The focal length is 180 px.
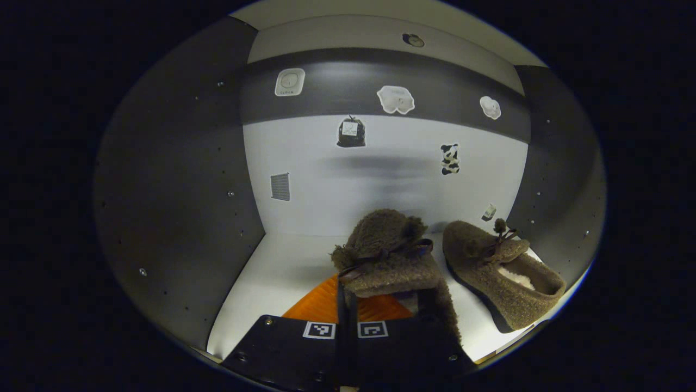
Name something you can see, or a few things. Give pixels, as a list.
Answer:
- fuzzy brown slipper (389, 256)

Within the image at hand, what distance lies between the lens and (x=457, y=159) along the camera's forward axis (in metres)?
0.210

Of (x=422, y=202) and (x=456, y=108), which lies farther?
(x=422, y=202)

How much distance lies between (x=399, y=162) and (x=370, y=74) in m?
0.138

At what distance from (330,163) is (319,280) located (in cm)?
16.9

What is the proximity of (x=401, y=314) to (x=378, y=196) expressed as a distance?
18.3cm

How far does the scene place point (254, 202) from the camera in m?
0.244

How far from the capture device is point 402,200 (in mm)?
243

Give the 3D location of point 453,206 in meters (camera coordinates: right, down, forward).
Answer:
(0.172, 0.014, 0.246)

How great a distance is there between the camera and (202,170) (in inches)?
5.17

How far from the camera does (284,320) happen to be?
0.061 m

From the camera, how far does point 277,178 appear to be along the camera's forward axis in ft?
0.753

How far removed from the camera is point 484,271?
0.123 meters

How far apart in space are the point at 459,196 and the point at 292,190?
25.7cm

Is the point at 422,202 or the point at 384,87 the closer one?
the point at 384,87

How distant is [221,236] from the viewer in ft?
0.530

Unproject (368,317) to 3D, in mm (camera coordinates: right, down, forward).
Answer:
(11, 75, 75)
